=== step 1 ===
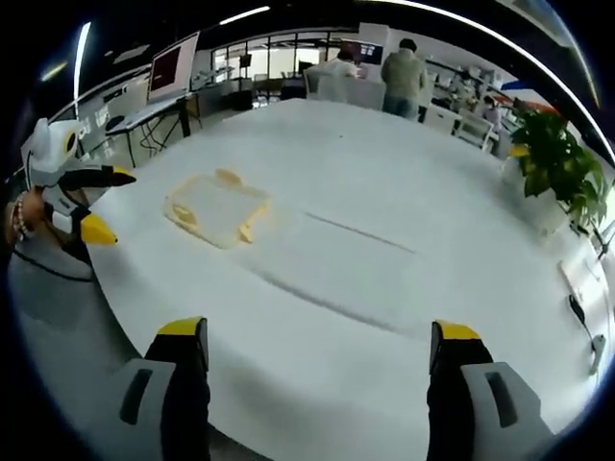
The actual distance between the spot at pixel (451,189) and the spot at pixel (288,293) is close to 392 mm.
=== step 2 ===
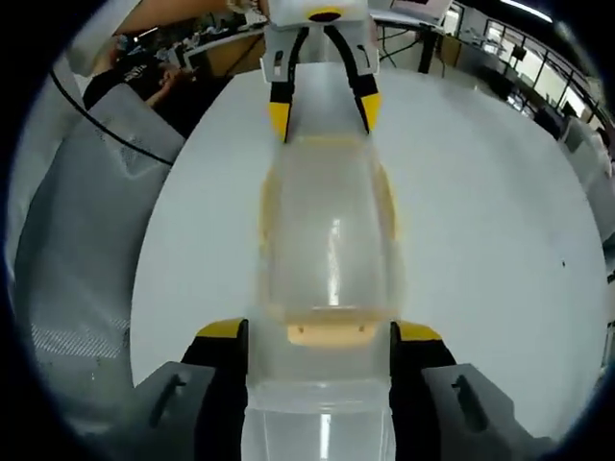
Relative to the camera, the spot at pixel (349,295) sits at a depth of 145 mm.
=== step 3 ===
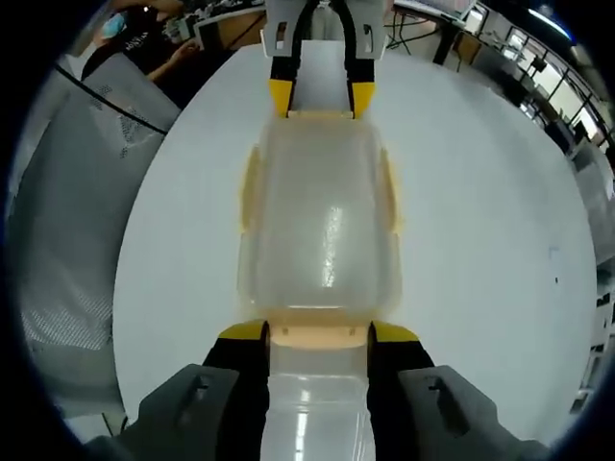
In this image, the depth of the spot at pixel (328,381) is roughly 118 mm.
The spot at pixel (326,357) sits 124 mm from the camera.
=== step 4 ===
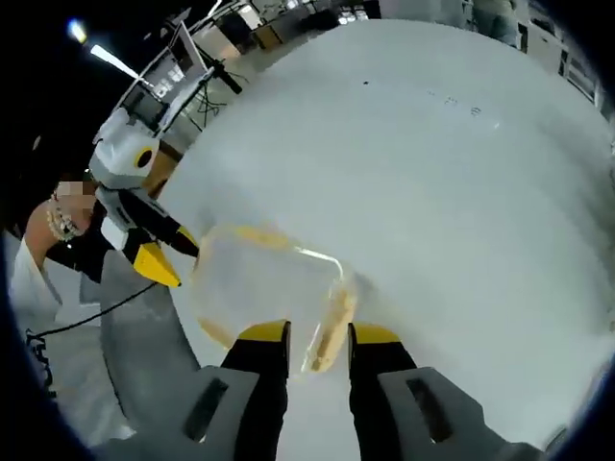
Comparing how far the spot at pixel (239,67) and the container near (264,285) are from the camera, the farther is the spot at pixel (239,67).
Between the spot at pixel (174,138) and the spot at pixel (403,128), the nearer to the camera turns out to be the spot at pixel (403,128).
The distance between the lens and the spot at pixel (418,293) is 172 mm.
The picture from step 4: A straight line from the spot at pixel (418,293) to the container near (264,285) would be 182 mm long.
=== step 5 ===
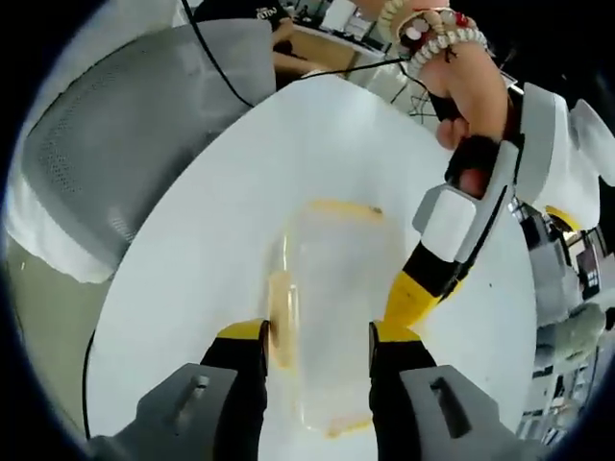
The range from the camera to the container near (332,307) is 197 mm.
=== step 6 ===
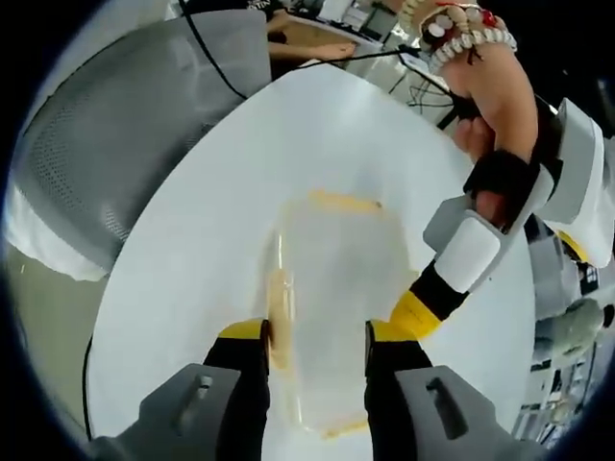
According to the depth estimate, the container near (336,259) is 214 mm from the camera.
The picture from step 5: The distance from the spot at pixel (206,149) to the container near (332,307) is 256 mm.
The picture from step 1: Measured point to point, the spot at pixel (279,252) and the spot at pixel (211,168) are 270 mm apart.
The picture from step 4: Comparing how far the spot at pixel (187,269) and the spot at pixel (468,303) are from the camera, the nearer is the spot at pixel (468,303).
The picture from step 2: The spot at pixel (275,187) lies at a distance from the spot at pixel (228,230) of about 61 mm.
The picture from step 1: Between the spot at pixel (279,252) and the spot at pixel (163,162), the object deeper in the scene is the spot at pixel (163,162).
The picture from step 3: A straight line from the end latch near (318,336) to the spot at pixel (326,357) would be 33 mm long.
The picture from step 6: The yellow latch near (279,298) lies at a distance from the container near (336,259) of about 73 mm.
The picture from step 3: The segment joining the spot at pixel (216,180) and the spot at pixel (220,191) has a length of 15 mm.
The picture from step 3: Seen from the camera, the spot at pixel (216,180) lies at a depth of 171 mm.
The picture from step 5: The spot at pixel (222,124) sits 279 mm from the camera.
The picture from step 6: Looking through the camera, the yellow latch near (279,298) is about 179 mm away.
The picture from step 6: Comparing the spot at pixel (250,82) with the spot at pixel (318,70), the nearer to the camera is the spot at pixel (250,82).
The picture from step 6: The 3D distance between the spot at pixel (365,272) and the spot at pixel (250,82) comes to 374 mm.
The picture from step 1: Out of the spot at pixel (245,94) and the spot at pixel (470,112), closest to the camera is the spot at pixel (470,112).
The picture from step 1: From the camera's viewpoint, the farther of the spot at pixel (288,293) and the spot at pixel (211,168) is the spot at pixel (211,168).
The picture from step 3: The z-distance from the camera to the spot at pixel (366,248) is 134 mm.
